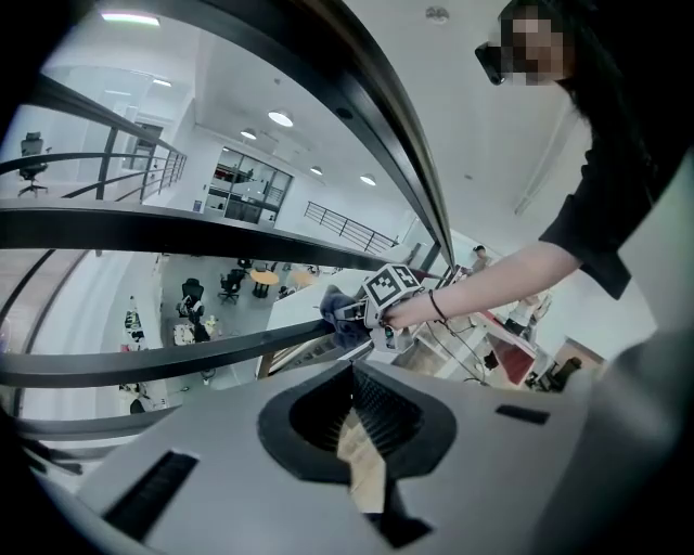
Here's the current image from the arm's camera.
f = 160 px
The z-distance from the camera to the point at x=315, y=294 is 2864 millimetres.
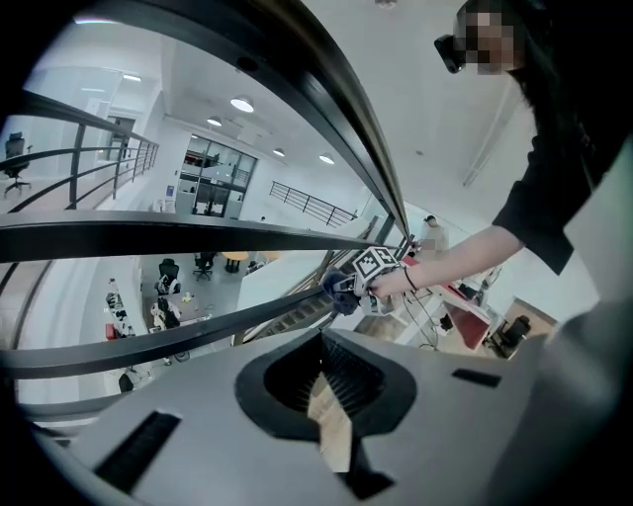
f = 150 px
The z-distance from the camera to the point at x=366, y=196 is 5678 millimetres.
